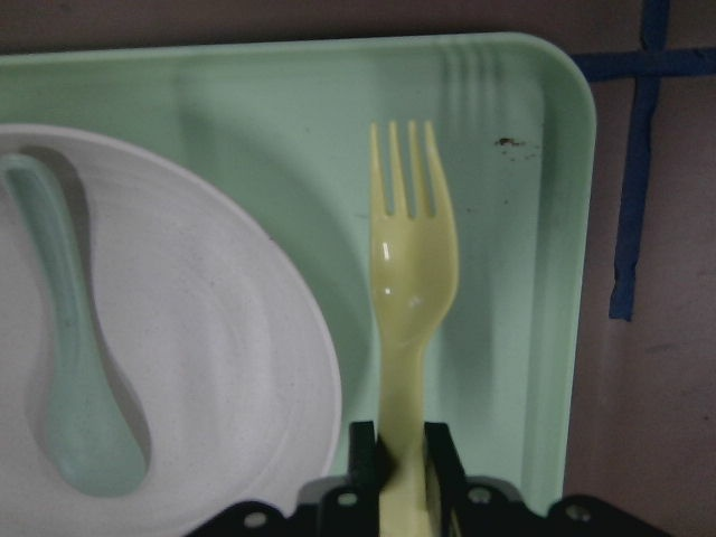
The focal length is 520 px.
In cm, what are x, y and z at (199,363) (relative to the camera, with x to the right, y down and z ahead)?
(-6.5, 3.8, 21.3)

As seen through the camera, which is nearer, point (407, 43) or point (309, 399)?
point (407, 43)

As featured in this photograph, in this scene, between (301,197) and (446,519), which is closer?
(446,519)

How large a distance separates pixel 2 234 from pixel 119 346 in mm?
59

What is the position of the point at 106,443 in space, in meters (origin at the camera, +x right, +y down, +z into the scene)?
(-0.107, 0.073, 0.219)

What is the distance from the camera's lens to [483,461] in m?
0.24

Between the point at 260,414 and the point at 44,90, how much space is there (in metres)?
0.15

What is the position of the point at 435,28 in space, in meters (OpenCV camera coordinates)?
(0.027, -0.085, 0.183)

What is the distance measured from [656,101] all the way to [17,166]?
0.23 meters

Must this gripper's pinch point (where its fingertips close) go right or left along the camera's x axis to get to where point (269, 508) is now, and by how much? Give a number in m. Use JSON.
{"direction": "left", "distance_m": 0.031}

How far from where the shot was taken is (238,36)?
18.0 centimetres

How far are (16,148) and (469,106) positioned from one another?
0.16m

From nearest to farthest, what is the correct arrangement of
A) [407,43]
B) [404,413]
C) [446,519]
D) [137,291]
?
[446,519] < [404,413] < [407,43] < [137,291]

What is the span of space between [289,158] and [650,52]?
139 mm

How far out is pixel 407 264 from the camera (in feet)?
0.53

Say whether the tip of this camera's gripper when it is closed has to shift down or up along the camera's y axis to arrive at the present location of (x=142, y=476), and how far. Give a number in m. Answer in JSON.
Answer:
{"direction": "down", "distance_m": 0.032}

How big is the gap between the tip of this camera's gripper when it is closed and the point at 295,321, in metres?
0.06

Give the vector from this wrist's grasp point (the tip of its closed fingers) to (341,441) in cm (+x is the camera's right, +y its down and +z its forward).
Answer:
(-2.0, 1.8, 7.0)

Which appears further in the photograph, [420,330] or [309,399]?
[309,399]

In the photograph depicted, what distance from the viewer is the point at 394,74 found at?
18.6 cm

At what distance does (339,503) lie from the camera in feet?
0.36

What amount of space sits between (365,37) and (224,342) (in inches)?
5.05

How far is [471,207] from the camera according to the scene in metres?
0.20

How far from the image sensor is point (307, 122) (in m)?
0.19

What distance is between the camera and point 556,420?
0.753 ft

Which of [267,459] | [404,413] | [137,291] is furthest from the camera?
[267,459]

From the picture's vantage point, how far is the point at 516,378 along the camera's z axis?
0.742 ft
